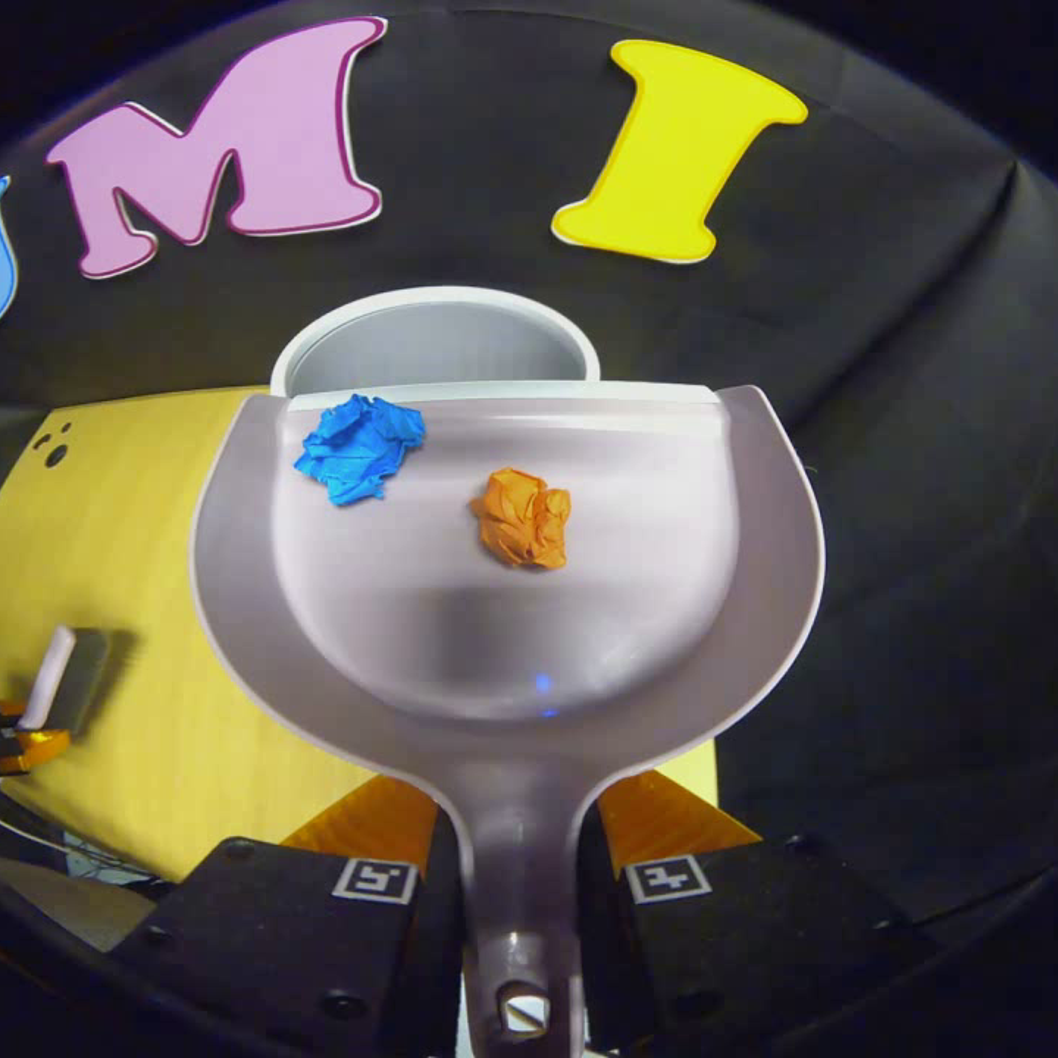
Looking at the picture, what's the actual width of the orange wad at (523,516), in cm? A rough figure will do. 3cm
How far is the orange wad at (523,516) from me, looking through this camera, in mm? 165mm from the camera.
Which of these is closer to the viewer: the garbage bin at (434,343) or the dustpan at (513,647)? It looks like the dustpan is nearer.
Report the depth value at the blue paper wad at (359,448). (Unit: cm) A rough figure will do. About 17cm from the camera.
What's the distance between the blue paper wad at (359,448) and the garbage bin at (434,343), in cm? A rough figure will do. That's roughly 26cm.
